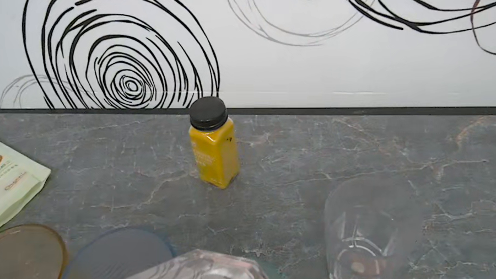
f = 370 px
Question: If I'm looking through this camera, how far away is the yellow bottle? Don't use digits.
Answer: Forty-two centimetres.

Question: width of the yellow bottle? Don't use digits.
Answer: Five centimetres.

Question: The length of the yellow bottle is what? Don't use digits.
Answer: Eleven centimetres.

